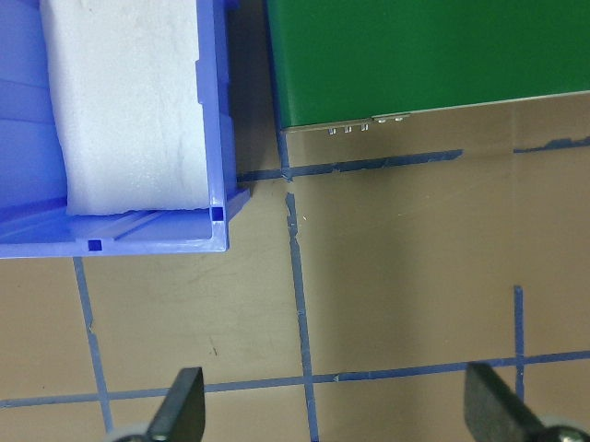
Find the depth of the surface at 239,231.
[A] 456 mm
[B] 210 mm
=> A
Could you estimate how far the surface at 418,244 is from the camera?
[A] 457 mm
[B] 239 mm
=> A
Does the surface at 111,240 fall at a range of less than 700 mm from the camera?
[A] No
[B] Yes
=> B
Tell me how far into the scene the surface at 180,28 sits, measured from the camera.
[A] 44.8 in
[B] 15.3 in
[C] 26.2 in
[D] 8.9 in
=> B
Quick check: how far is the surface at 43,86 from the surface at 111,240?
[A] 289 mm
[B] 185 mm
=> B
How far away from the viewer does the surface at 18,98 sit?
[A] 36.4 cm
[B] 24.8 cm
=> A
